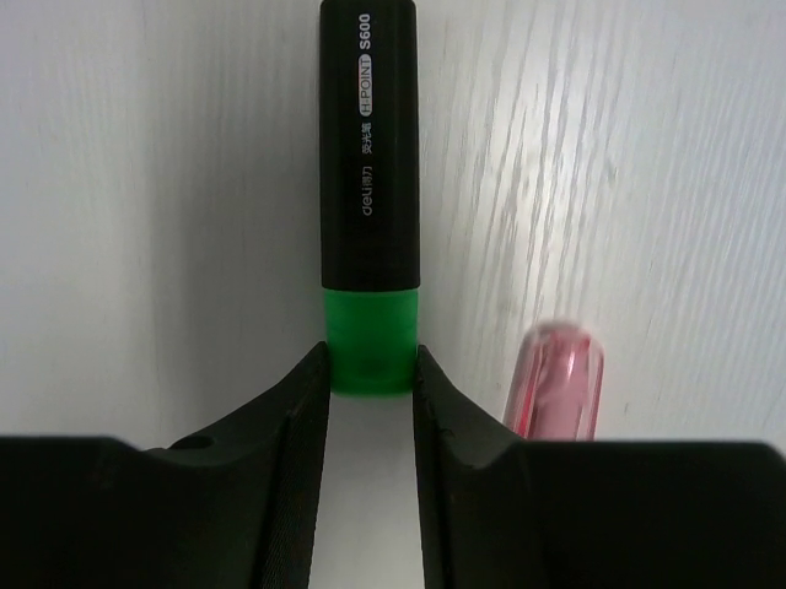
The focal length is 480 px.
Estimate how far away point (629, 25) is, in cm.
12.3
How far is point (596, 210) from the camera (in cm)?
13.6
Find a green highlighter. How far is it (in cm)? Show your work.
Location: (370, 199)
Edge pixels: (320, 197), (417, 196)
Span in the image = √((417 - 320)² + (197 - 196)²) = 97 px
Real span ≈ 2.5 cm
Distance = focal length × real span / span in the image = 480 × 2.5 / 97 = 12.4 cm
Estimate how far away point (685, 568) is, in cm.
2.9
